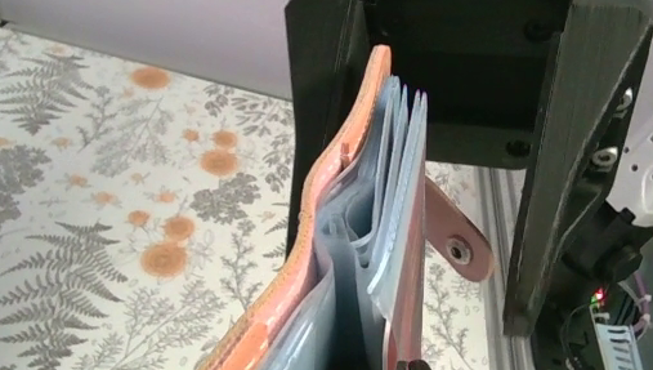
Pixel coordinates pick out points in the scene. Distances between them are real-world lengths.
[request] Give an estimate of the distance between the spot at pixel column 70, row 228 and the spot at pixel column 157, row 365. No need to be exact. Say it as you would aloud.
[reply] one hundred sixty-five millimetres
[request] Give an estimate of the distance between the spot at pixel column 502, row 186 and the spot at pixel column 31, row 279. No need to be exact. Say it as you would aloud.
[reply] five hundred thirty-one millimetres
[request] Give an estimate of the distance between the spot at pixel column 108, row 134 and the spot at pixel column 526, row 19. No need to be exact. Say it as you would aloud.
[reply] five hundred seventy-four millimetres
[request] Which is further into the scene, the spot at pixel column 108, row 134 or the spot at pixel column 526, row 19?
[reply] the spot at pixel column 108, row 134
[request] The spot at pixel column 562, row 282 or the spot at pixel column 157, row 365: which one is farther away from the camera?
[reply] the spot at pixel column 562, row 282
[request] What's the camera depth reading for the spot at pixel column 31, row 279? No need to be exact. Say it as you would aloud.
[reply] four hundred ninety-one millimetres
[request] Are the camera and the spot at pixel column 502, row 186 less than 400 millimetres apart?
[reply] no
